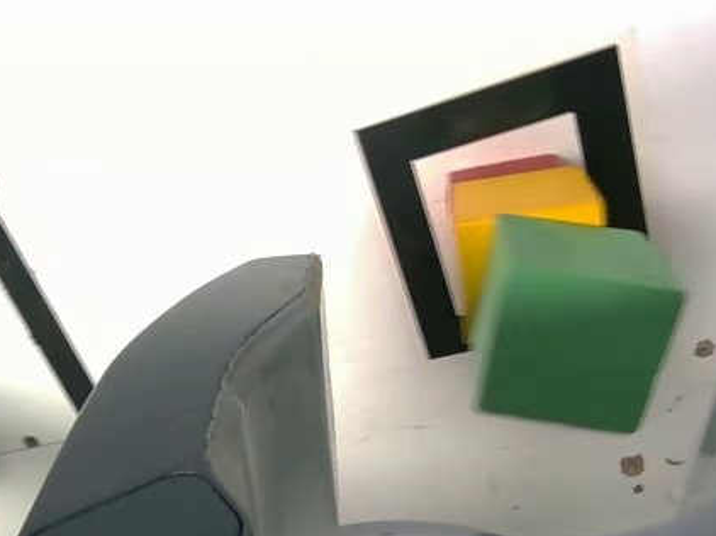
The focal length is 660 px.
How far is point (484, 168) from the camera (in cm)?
25.7
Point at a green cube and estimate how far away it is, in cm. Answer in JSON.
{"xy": [581, 301], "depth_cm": 14.9}
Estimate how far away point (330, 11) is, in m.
0.242
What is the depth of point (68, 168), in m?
0.290
